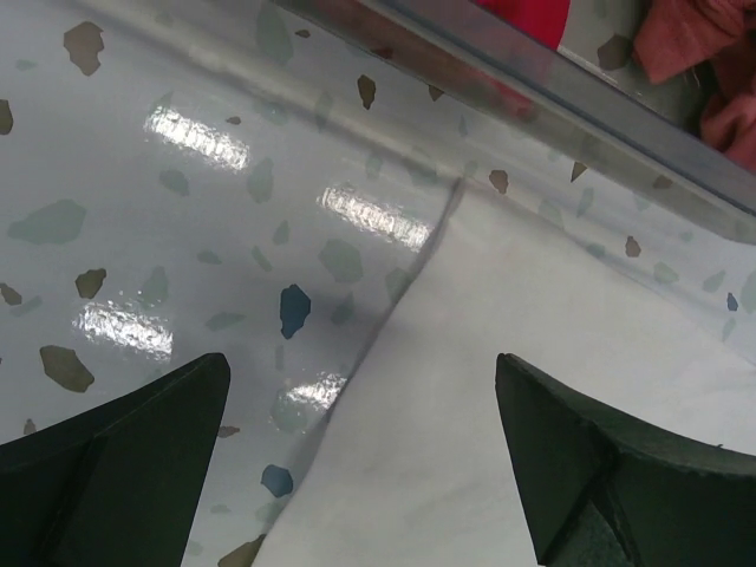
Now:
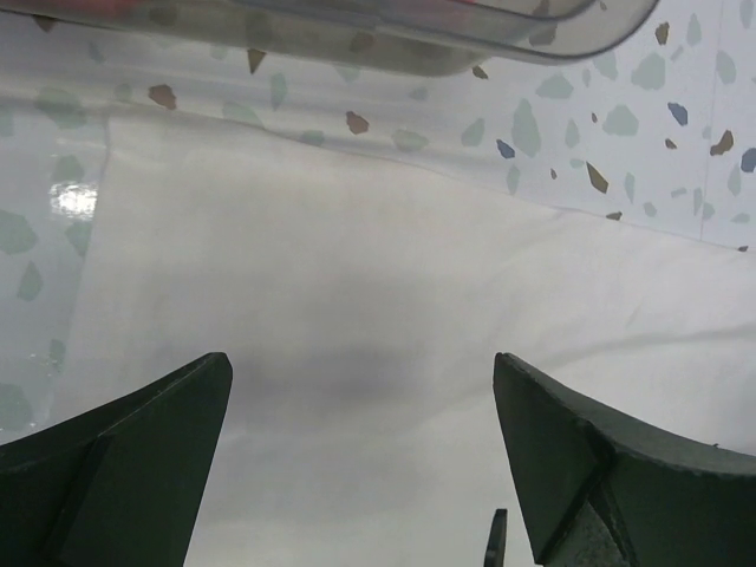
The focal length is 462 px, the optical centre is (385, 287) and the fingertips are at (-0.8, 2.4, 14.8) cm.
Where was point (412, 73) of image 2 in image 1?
[688, 219]
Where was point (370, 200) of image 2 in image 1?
[619, 315]
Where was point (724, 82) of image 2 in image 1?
out of view
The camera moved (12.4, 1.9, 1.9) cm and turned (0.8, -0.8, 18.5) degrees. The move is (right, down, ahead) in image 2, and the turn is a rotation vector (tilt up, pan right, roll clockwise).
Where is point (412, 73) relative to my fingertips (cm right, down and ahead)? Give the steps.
Same point in image 1: (688, 219)
Lens distortion: small
Corrected for the turn = (688, 219) rotated by (-0.8, 0.8, -18.5) degrees = (660, 131)
Disparity in x = 660 - 412 = 248 px
Pixels from centre = 660 - 385 = 275 px
Depth = (focal length * move right - pixels from centre * move ahead) / disparity = (462 * 12.4 - 275 * 1.9) / 248 = (5728.8 - 522.5) / 248 = 5206.3 / 248 = 21.0 cm
Right of the camera = (x - centre x) * depth / focal length = (412 - 385) * 21.0 / 462 = 1.2 cm
Down from the camera = (y - centre y) * depth / focal length = (73 - 287) * 21.0 / 462 = -9.7 cm
From the fingertips = (right, down, depth) - fingertips = (1.2, -9.7, 21.0) - (-0.8, 2.4, 14.8) = (2.0, -12.1, 6.2) cm
If I closed now, would that point be between the fingertips? no
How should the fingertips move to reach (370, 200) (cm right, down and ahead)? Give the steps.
Same point in image 1: (619, 315)
Lens distortion: small
Corrected for the turn = (619, 315) rotated by (-0.8, 0.8, -18.5) degrees = (625, 244)
Disparity in x = 625 - 370 = 255 px
Pixels from centre = 625 - 385 = 240 px
Depth = (focal length * move right - pixels from centre * move ahead) / disparity = (462 * 12.4 - 240 * 1.9) / 255 = (5728.8 - 456) / 255 = 5272.8 / 255 = 20.7 cm
Right of the camera = (x - centre x) * depth / focal length = (370 - 385) * 20.7 / 462 = -0.7 cm
Down from the camera = (y - centre y) * depth / focal length = (200 - 287) * 20.7 / 462 = -3.9 cm
From the fingertips = (right, down, depth) - fingertips = (-0.7, -3.9, 20.7) - (-0.8, 2.4, 14.8) = (0.1, -6.3, 5.9) cm
If I closed now, would that point be between the fingertips? no
